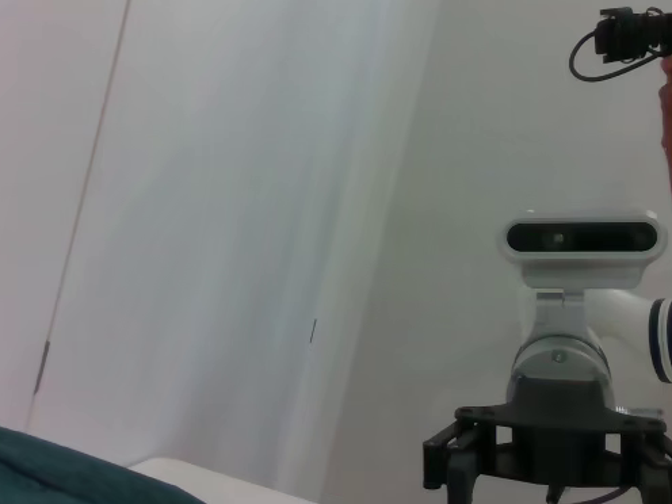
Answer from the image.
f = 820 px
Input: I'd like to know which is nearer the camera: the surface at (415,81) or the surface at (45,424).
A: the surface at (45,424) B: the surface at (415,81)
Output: A
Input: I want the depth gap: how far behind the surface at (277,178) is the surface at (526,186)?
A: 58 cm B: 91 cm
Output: A
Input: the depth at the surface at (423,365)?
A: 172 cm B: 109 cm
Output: A
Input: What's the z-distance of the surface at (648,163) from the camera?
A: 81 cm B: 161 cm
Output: B
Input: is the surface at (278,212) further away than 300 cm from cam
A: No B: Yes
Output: A
